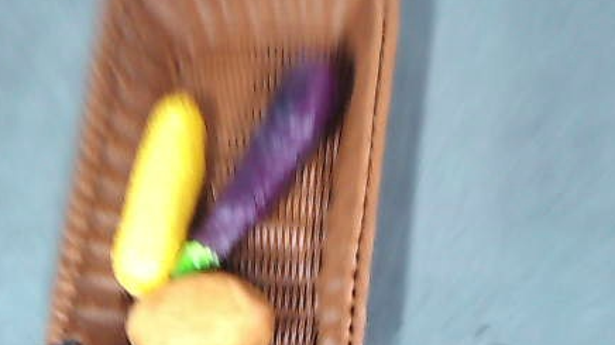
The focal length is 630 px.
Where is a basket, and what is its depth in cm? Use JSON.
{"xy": [243, 27], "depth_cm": 45.1}
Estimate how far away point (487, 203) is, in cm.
42.7
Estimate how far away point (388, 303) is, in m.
0.426
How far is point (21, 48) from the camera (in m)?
0.500
